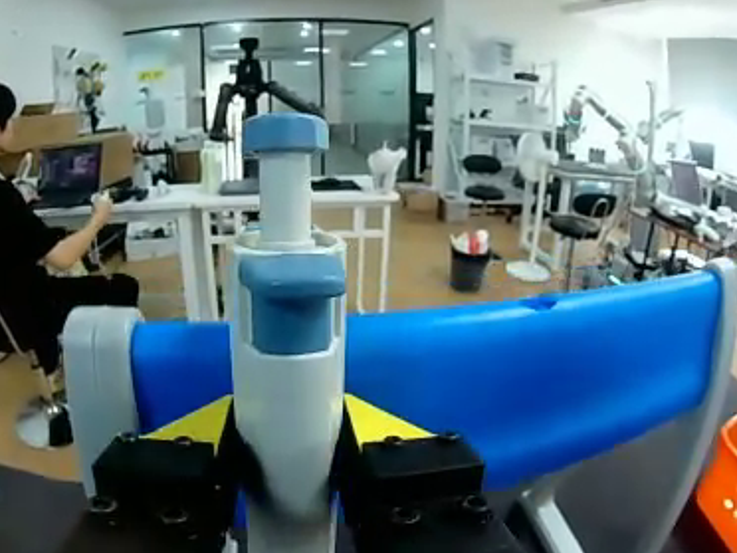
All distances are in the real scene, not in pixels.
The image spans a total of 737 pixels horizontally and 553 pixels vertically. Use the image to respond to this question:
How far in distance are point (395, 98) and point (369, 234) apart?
14.700ft

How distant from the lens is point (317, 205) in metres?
1.548

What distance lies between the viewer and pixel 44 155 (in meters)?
1.486

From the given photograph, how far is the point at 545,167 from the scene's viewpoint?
2.645 m

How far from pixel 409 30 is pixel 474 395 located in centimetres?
607.7

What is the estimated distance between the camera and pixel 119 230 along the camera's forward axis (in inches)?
114.03

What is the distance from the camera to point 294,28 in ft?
16.017

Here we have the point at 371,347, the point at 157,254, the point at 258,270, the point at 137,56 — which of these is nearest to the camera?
the point at 258,270

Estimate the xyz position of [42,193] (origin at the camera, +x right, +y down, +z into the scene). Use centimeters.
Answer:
(-145.9, -36.2, 145.9)

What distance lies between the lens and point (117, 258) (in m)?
2.846

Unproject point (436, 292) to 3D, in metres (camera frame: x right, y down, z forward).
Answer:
(0.426, 0.101, 2.593)

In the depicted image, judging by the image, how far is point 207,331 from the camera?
114mm

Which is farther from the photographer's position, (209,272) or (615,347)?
(209,272)

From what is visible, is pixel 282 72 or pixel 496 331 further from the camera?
pixel 282 72

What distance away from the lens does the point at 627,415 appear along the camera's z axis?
5.93 inches

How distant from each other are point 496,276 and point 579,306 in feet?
9.319

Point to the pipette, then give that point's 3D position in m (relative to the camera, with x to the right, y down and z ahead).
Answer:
(286,343), at (-0.017, 0.014, 0.086)

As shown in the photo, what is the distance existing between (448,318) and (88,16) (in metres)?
5.190
